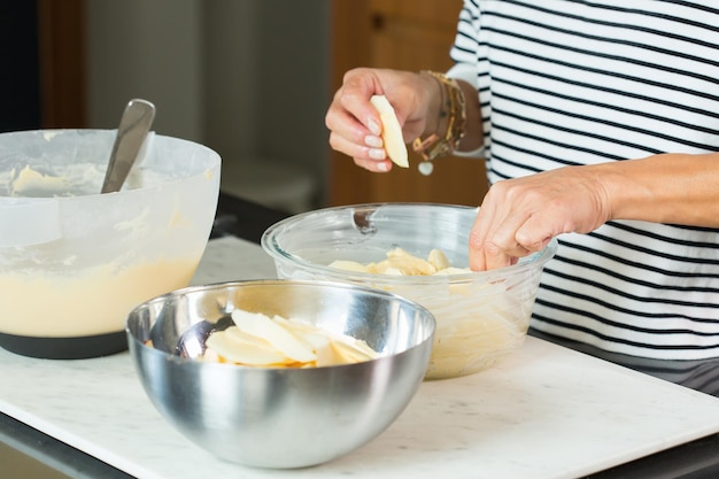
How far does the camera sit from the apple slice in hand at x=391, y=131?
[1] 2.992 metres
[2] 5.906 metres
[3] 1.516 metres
[3] 1.516 metres

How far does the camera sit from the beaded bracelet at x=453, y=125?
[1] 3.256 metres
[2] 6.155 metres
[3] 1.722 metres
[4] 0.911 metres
[3] 1.722 metres

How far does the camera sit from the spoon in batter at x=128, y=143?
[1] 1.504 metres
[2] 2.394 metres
[1] 1.504 metres

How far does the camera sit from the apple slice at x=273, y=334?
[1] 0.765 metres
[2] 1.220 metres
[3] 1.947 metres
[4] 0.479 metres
[2] 1.220 metres

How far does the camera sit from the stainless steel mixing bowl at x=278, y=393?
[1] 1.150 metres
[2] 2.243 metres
[1] 1.150 metres

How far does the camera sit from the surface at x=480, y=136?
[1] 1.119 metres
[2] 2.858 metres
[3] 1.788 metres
[3] 1.788 metres

